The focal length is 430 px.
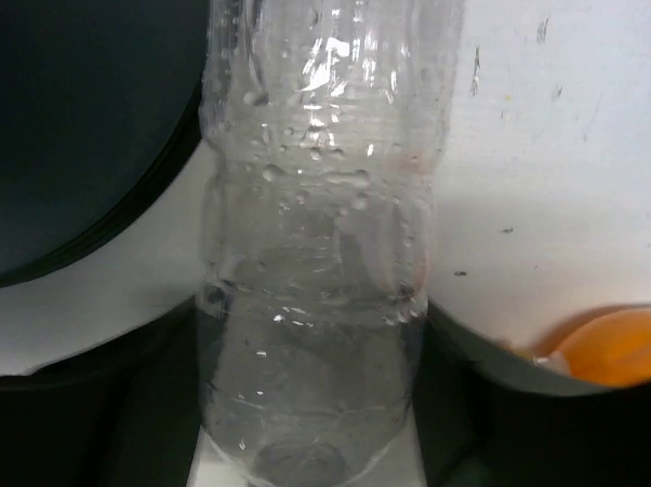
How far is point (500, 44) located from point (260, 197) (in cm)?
9.7

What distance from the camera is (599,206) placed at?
147 mm

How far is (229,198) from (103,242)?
2.30 inches

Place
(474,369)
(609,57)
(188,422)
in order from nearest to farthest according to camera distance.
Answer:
(474,369), (188,422), (609,57)

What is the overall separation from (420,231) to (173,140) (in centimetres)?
8.6

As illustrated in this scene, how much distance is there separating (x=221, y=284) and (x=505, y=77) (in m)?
0.12

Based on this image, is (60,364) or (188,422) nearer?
(60,364)

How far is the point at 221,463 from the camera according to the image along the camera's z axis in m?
0.16

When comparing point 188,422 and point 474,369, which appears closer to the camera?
point 474,369

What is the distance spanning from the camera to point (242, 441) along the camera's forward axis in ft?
0.40

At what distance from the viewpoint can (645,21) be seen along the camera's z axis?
14.0 centimetres

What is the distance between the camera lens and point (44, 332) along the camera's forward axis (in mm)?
155

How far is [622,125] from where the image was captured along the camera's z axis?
14.4 centimetres

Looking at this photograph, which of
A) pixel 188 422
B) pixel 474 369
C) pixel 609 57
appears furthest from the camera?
pixel 609 57

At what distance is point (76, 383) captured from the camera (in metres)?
0.07

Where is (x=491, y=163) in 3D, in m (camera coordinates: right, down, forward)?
(0.057, -0.028, 0.146)

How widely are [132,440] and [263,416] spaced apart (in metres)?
0.05

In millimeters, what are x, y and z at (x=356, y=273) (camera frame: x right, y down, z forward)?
(8, 8, 116)

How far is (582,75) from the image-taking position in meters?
0.14

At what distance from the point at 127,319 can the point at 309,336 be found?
7.8 centimetres

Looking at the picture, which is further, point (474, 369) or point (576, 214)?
point (576, 214)

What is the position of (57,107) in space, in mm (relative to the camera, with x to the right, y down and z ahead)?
(-80, -41, 126)

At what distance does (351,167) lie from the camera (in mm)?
120
